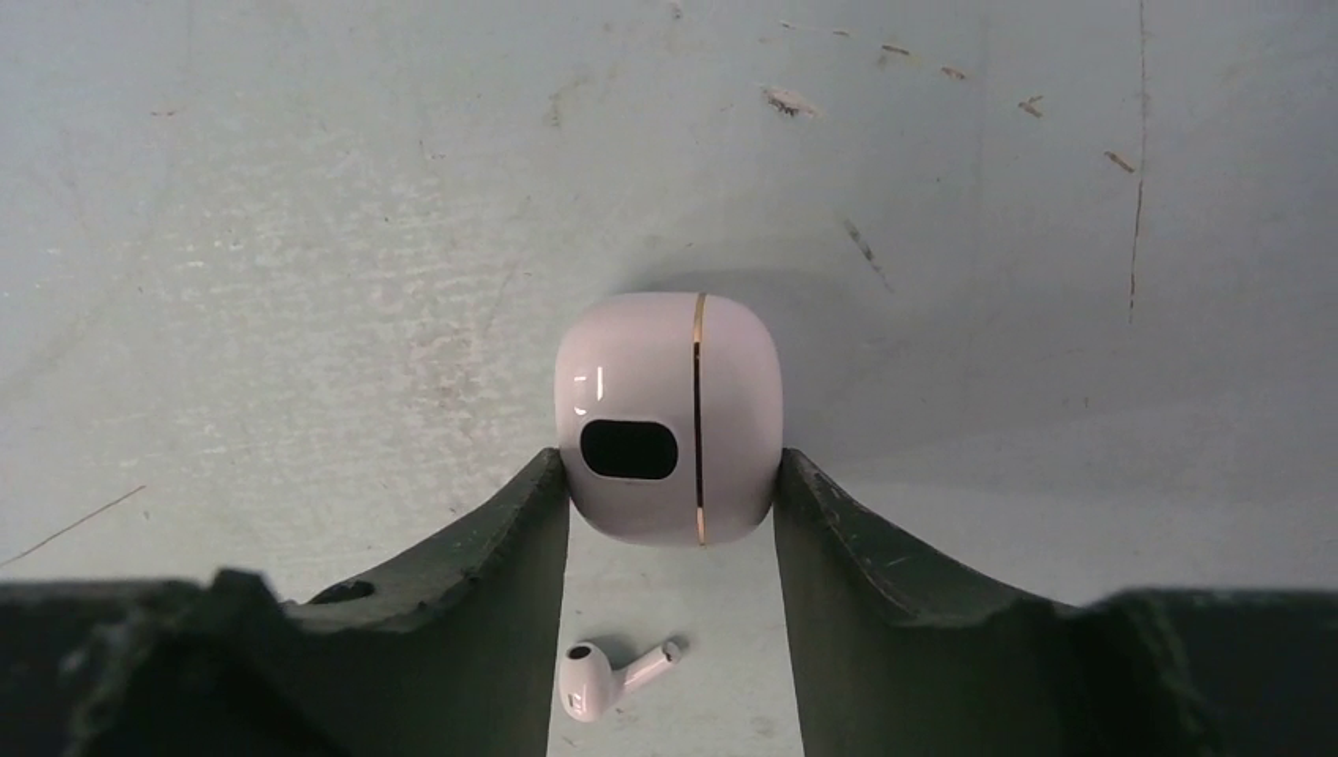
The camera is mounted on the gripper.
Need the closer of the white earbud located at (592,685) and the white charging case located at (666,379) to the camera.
white charging case
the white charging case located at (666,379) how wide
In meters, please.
0.043
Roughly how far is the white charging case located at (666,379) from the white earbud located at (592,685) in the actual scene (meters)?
0.091
